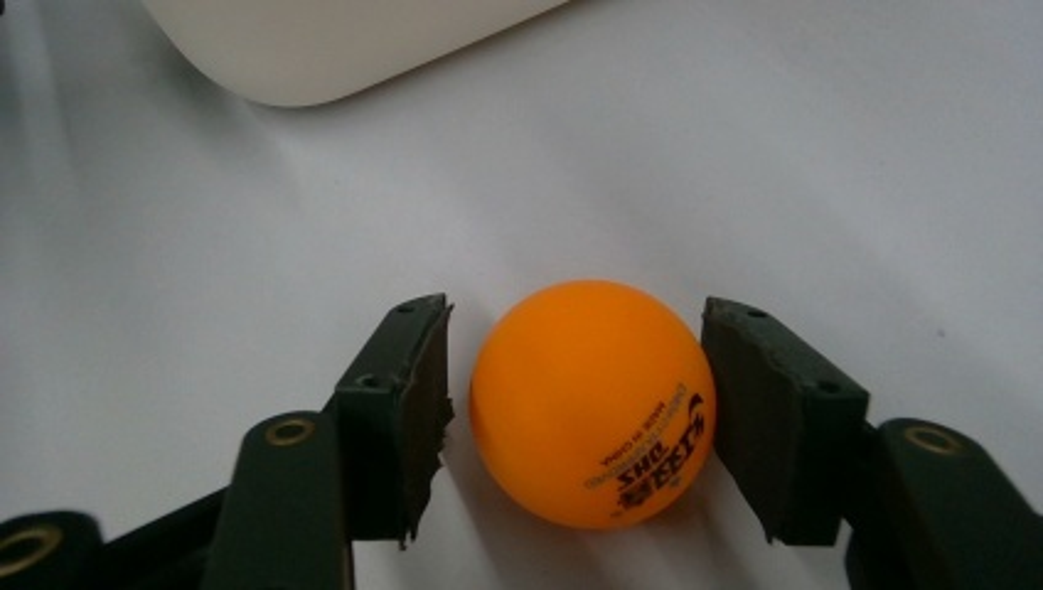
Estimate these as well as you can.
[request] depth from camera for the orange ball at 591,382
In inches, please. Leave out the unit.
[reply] 2.5
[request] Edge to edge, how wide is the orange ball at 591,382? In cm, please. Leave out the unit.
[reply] 3.2
